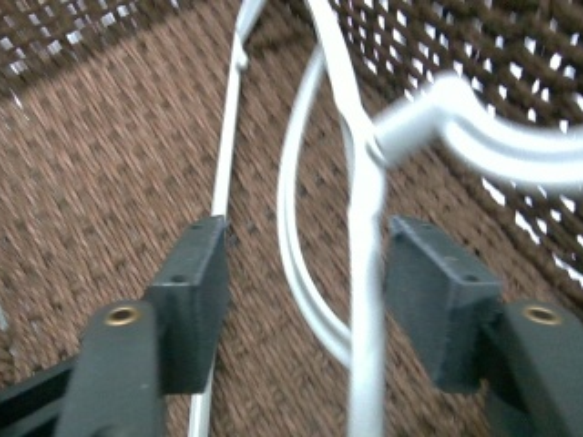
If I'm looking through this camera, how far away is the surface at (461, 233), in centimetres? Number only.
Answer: 21
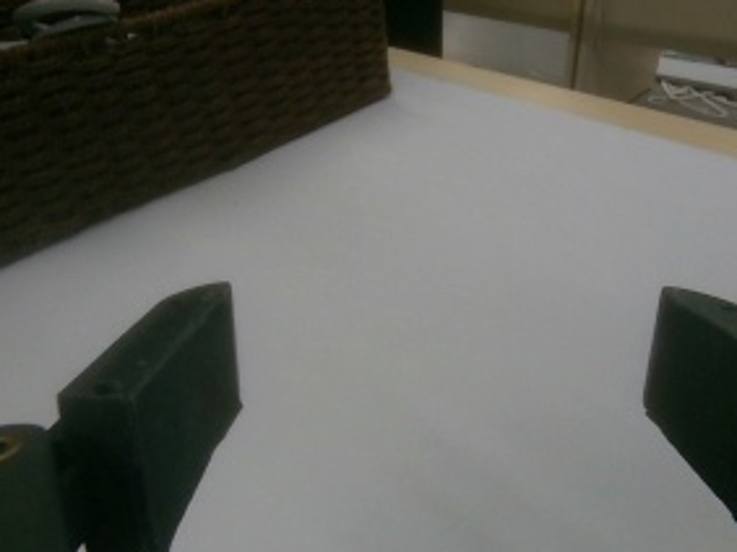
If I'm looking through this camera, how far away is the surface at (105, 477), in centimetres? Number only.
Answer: 7
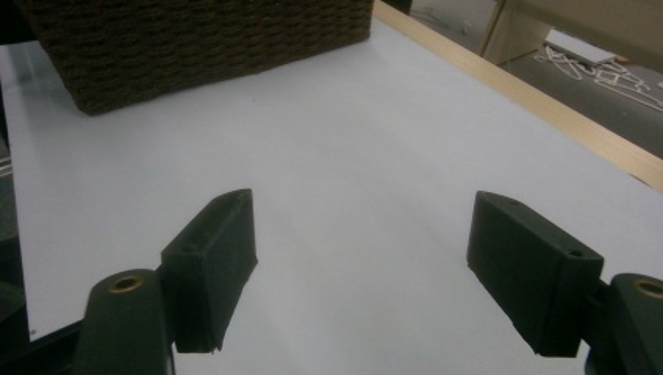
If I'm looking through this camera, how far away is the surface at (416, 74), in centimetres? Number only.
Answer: 44
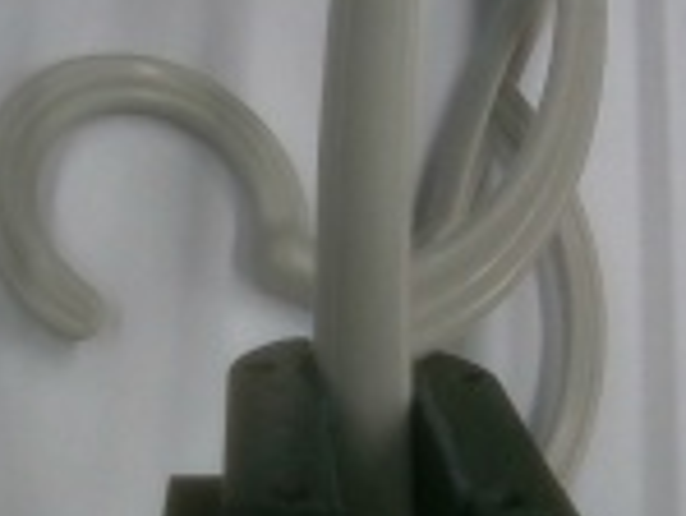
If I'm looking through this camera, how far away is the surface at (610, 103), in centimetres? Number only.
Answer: 26
